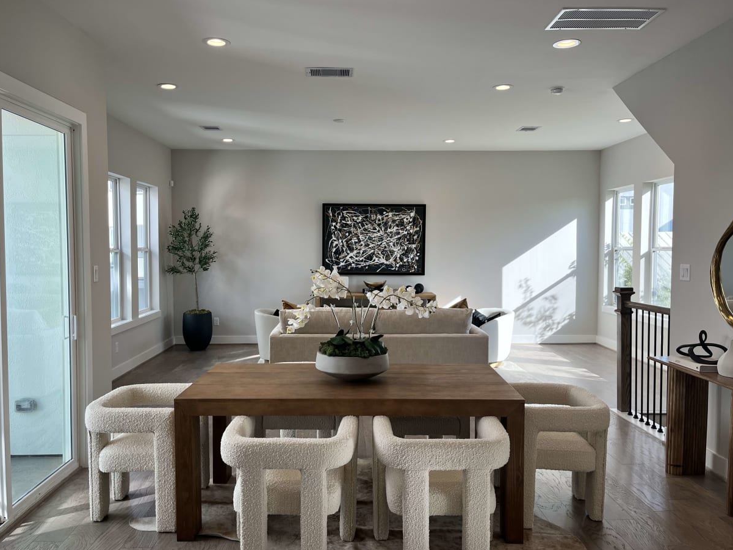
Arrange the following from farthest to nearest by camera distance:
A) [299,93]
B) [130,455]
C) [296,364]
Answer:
[299,93], [296,364], [130,455]

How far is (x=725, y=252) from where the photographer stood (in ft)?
10.5

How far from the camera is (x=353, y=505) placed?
2489mm

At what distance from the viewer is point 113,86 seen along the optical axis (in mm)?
4488

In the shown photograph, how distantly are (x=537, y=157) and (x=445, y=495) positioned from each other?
6.18 meters

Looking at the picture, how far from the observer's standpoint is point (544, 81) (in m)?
4.37

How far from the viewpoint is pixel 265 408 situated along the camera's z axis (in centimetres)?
235

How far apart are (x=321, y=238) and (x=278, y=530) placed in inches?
207

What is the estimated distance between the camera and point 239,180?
294 inches

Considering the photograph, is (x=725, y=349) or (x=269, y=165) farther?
(x=269, y=165)

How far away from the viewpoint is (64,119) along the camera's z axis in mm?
3075

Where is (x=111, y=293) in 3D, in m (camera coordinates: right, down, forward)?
(-2.71, 0.20, 5.93)

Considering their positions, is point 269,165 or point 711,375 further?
point 269,165

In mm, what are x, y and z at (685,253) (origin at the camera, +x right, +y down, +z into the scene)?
(2033, -137, 3610)

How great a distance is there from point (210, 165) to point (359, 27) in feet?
15.3

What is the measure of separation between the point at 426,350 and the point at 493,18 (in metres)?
2.44

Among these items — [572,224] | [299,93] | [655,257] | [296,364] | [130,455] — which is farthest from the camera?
[572,224]

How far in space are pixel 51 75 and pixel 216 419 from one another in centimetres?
203

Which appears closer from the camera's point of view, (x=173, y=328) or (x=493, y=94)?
(x=493, y=94)

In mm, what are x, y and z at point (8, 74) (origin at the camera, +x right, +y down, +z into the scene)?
(-1661, -931, 2569)

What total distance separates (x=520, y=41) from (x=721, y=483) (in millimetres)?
2841

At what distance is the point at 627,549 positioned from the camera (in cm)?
244

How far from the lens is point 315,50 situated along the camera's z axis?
3.65 m
